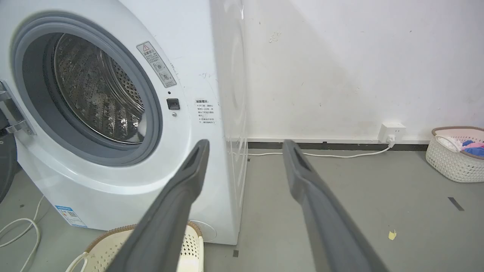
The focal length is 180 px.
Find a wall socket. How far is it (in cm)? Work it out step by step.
Location: (390, 127)
Endpoints: (379, 132), (404, 132)
Apparent span = 404 − 379 = 25 px
True span ≈ 11.1 cm
Distance from the camera = focal length × true span / apparent span = 180 × 11.1 / 25 = 79.9 cm
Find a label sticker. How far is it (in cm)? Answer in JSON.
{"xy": [145, 47], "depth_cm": 30.7}
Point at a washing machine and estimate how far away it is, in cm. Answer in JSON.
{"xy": [118, 127], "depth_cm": 63.5}
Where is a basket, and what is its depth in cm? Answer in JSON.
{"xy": [441, 157], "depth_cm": 76.2}
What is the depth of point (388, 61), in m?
0.732
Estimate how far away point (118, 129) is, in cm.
63.5
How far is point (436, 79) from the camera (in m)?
0.745
